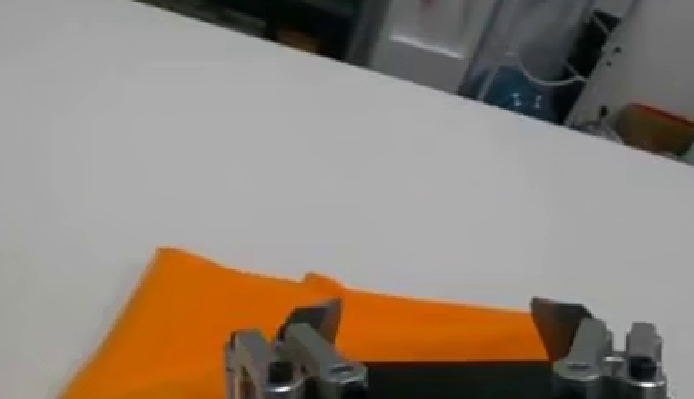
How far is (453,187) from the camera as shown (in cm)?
50.1

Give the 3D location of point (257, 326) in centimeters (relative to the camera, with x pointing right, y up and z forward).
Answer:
(-5.2, -7.5, 33.6)

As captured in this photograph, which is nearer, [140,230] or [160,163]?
[140,230]

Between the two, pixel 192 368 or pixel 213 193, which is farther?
pixel 213 193

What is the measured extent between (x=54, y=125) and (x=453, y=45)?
139.7 cm

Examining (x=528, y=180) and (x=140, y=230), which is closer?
(x=140, y=230)

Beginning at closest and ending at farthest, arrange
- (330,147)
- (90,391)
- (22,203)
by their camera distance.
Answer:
(90,391) < (22,203) < (330,147)

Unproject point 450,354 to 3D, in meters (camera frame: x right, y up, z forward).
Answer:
(0.066, -0.099, 0.347)

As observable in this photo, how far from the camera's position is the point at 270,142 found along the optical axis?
0.476 m

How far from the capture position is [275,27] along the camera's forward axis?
1927mm

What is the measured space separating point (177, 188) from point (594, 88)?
2091 mm

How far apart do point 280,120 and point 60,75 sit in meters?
0.176

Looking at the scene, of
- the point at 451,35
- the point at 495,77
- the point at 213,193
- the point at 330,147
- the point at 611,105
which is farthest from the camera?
the point at 611,105

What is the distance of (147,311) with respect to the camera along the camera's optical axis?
322 millimetres

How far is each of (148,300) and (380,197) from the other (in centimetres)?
20.1

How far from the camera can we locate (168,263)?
1.148 feet

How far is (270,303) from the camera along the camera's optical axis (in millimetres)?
350

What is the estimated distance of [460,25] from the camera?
160.3cm

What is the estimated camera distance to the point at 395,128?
548 millimetres

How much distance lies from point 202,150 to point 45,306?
16.8cm

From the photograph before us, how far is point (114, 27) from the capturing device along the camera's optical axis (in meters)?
0.541

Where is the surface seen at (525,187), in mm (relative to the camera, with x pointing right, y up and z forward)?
(180, 12, 534)

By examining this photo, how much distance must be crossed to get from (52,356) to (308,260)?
0.513 ft
